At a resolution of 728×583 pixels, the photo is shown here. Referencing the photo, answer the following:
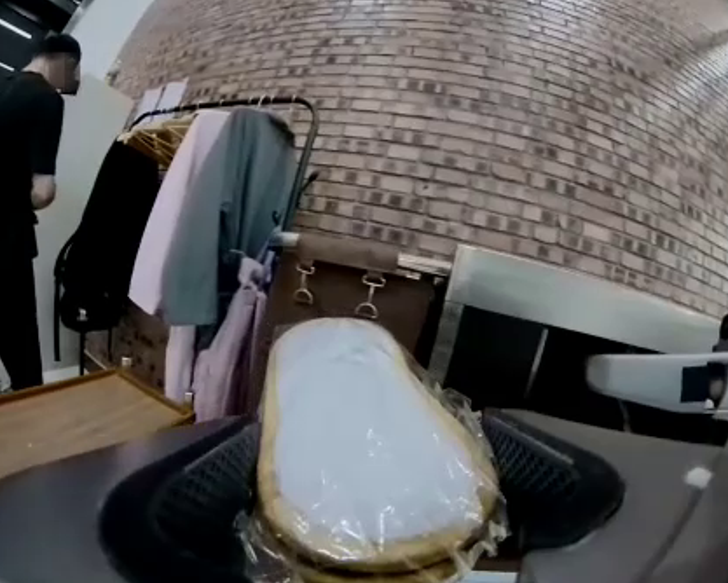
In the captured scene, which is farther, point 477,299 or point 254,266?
point 254,266

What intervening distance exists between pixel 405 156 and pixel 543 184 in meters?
0.492

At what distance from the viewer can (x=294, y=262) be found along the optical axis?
40.8 cm

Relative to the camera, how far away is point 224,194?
52.2 cm

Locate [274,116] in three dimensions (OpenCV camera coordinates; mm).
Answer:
(-247, -485, 631)

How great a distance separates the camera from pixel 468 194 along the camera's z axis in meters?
0.822

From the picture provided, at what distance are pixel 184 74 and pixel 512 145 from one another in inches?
69.97

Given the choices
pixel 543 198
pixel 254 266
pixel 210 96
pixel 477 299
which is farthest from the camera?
pixel 210 96

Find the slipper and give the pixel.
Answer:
(367, 452)

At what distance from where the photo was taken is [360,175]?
0.896 metres

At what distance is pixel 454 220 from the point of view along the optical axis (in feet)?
2.732

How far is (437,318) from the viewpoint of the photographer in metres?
0.362

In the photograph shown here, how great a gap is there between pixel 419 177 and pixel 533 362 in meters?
0.703

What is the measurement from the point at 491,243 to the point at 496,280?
55.2cm

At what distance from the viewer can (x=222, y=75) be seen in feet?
3.402

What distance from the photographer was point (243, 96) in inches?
39.59

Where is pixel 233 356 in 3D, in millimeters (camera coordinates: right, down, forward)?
(-309, 155, 577)

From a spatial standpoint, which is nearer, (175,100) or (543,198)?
(543,198)
